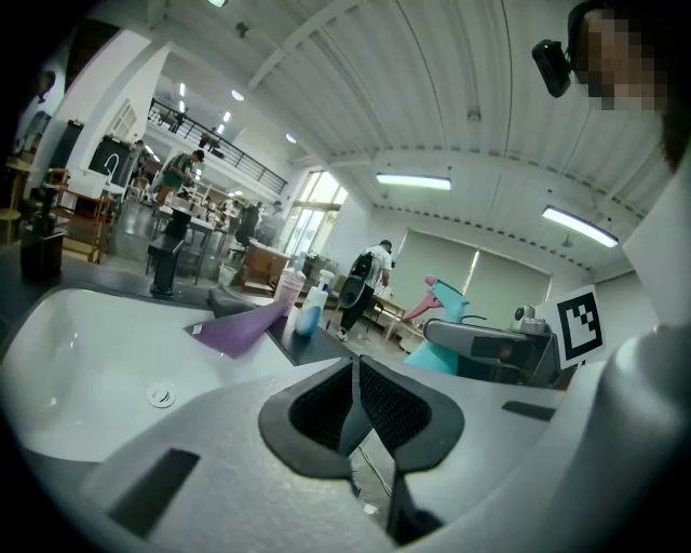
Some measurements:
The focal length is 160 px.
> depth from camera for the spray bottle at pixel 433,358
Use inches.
6.3 inches.
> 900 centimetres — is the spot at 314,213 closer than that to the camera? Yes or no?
Yes.
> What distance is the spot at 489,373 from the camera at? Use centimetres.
13.3 centimetres.
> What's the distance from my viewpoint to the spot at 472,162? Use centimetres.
144.4 centimetres.
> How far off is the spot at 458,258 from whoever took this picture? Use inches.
123.9 inches.
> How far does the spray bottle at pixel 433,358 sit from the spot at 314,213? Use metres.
5.178 metres.
